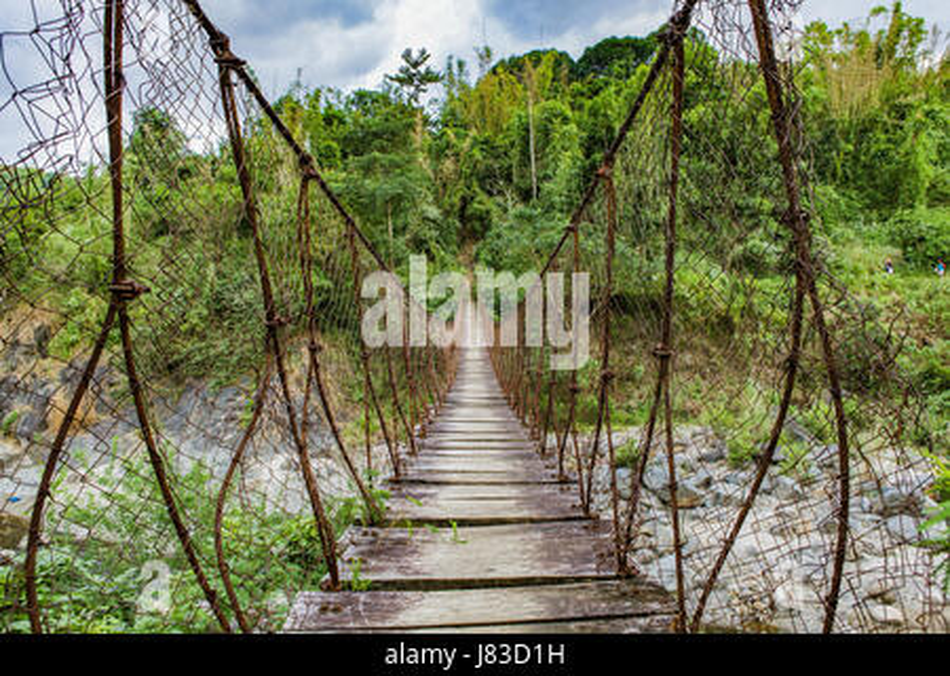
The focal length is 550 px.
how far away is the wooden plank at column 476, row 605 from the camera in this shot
roughly 141.8 centimetres
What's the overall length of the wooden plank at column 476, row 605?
roughly 97.0 centimetres
